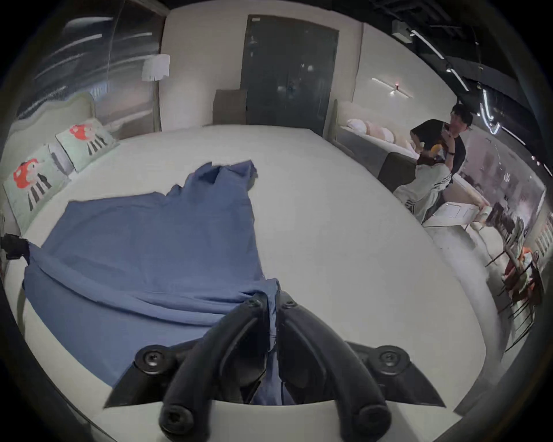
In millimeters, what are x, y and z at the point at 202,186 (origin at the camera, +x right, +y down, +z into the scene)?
(-144, -69, 295)

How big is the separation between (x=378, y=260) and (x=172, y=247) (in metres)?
0.31

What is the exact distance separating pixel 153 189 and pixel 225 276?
30.1cm

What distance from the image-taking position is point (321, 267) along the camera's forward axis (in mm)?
208

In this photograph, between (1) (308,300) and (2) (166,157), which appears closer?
(1) (308,300)

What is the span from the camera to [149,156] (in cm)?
49.2

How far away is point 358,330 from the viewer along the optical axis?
0.470 ft

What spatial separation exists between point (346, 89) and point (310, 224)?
10.046ft

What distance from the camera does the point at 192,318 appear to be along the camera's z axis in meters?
0.12

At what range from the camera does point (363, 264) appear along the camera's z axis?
0.707ft

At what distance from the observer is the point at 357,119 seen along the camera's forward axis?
6.968 ft

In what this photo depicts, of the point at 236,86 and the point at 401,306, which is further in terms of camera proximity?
the point at 236,86

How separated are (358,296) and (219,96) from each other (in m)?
2.04

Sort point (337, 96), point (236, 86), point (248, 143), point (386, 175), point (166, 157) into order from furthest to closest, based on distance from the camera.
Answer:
point (337, 96), point (236, 86), point (386, 175), point (248, 143), point (166, 157)

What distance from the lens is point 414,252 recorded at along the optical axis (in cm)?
24.4

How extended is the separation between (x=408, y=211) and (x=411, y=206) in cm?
75.8

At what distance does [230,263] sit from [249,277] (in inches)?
1.24

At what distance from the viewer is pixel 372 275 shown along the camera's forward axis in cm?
20.2

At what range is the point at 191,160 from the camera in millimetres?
447

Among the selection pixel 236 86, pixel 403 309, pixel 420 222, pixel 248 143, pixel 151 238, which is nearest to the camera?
pixel 403 309

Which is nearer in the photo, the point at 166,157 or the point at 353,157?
the point at 166,157

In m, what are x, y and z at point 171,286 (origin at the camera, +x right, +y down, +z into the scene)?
(-0.117, 0.072, 0.148)

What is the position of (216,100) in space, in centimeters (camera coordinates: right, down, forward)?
(-66.6, -133.5, 140.1)
